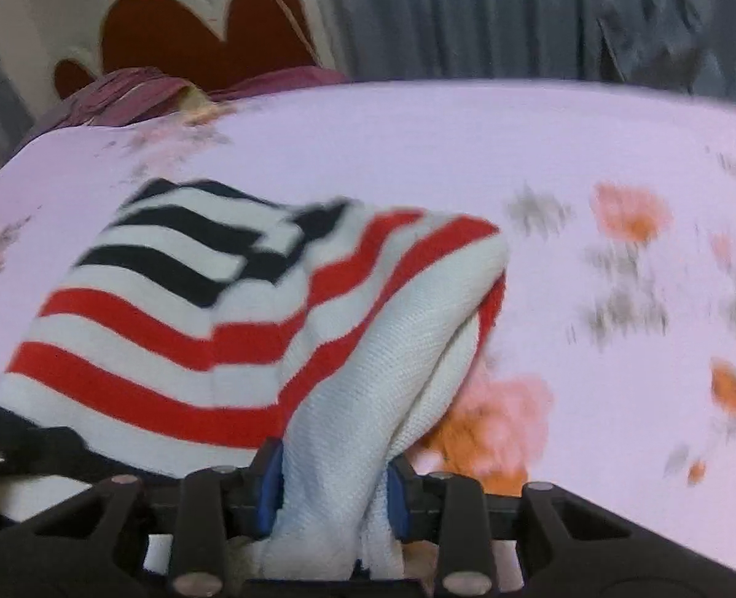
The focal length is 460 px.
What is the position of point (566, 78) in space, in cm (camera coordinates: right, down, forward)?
(61.7, -69.3, 120.3)

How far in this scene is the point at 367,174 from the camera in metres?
0.319

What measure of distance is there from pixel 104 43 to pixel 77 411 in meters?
2.041

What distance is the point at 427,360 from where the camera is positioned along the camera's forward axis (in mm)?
133

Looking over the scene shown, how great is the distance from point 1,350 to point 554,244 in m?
0.384

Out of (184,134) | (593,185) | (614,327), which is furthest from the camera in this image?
(184,134)

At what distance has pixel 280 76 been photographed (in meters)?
1.441

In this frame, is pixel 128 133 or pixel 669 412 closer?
pixel 669 412

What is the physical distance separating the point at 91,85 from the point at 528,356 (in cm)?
172.6

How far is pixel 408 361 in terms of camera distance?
0.129m

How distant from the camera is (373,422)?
0.392ft

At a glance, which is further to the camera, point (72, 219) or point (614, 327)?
point (72, 219)

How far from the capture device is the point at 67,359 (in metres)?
0.156

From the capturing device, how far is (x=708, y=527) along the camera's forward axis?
0.117m

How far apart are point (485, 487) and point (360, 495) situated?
0.064 metres

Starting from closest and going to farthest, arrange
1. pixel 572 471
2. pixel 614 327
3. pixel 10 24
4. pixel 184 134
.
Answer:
pixel 572 471, pixel 614 327, pixel 184 134, pixel 10 24

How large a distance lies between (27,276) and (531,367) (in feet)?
1.332

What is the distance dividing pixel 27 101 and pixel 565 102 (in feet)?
7.524

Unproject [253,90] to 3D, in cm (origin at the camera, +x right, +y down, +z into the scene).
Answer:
(-38.1, -73.1, 143.6)

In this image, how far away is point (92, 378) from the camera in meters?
0.152

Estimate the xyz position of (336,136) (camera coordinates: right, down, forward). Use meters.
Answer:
(-0.025, -0.140, 0.375)

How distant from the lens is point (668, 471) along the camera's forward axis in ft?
0.448

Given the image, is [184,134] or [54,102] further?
[54,102]
